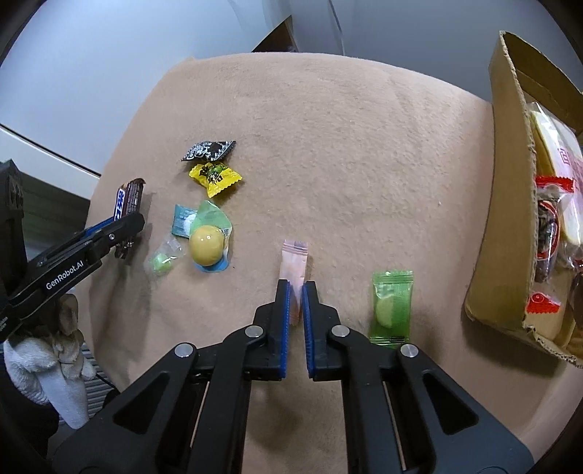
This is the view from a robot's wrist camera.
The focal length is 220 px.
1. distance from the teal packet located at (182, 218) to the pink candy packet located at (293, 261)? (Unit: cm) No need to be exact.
~10 centimetres.
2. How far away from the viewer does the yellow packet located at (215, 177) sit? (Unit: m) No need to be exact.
~0.16 metres.
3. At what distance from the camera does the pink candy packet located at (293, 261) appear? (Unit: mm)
~129 millimetres.
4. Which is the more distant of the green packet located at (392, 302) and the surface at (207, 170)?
The surface at (207, 170).
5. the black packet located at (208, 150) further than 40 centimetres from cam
Nope.
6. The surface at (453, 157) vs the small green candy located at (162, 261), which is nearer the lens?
The surface at (453, 157).
